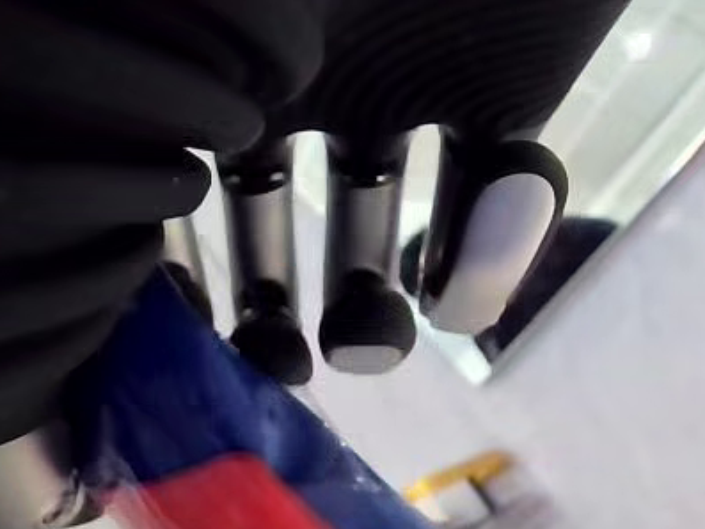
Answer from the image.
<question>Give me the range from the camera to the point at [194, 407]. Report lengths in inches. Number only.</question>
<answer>2.9</answer>
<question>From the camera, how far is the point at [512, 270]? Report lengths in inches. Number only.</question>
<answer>4.1</answer>
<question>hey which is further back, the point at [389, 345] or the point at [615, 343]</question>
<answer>point at [615, 343]</answer>
